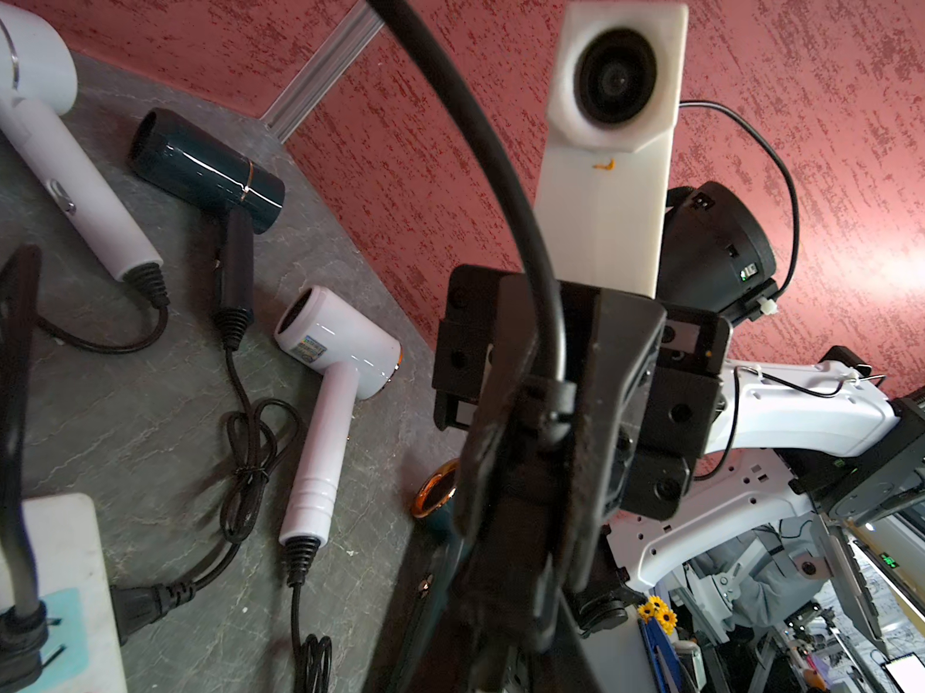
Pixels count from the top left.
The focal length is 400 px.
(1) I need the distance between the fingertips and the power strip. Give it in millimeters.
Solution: Approximately 209 millimeters
